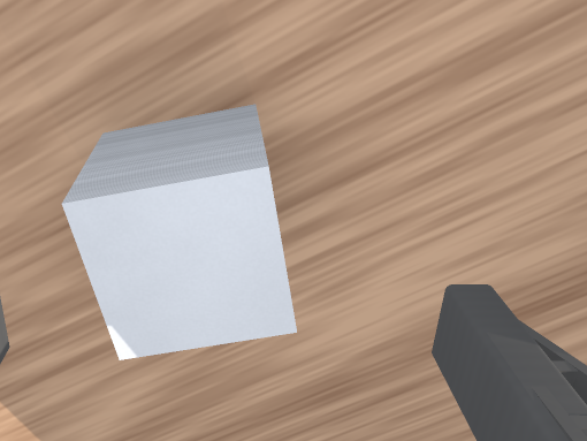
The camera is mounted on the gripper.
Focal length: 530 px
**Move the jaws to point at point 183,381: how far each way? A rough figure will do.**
1cm to the left, then 8cm down

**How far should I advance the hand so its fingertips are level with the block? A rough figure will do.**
2cm

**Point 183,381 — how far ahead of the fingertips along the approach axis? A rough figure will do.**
7cm

